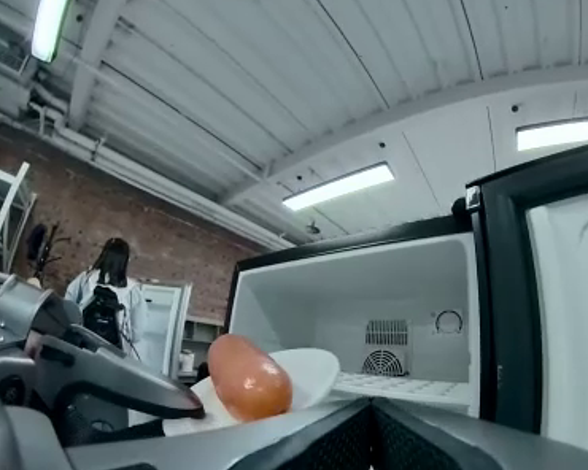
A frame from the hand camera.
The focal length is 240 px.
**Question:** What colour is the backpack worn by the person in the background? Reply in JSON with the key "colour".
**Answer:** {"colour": "black"}

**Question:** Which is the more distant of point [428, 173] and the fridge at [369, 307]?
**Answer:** Point [428, 173]

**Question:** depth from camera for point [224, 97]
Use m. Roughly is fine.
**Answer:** Approximately 2.0m

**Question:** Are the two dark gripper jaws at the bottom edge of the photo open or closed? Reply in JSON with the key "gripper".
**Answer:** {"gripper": "closed"}

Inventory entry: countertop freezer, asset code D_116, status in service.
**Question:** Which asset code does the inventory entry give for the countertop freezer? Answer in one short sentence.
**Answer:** The asset code is D_116.

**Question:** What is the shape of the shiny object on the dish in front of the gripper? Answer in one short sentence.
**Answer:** It is rounded and elongated, like a thick sausage.

